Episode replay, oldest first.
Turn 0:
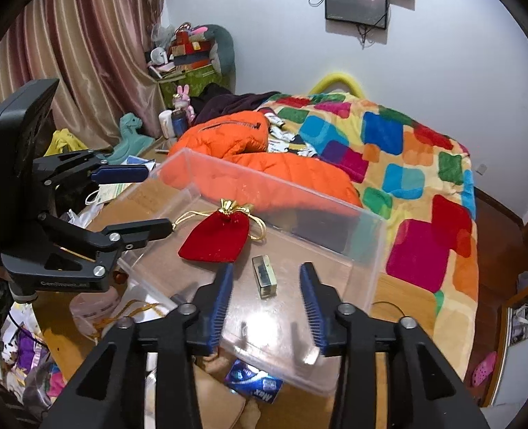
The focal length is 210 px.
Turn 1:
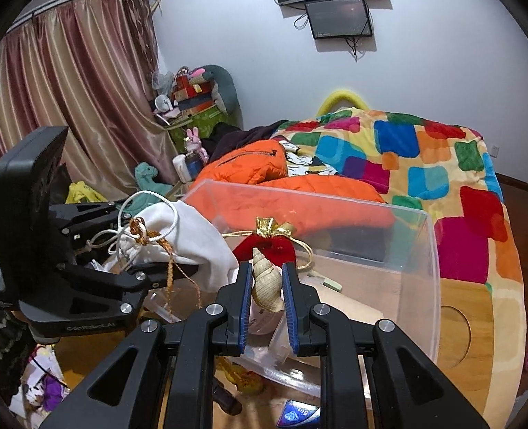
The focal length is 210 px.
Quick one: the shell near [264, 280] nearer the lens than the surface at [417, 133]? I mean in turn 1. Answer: yes
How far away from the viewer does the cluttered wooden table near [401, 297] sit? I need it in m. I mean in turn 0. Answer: About 0.202 metres from the camera.
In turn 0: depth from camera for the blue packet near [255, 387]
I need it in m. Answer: Close to 0.139 metres.
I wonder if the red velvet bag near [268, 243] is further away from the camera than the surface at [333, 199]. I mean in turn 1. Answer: yes
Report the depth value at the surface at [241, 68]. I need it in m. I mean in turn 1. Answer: The surface at [241, 68] sits about 1.432 metres away.
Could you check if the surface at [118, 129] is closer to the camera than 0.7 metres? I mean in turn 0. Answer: no
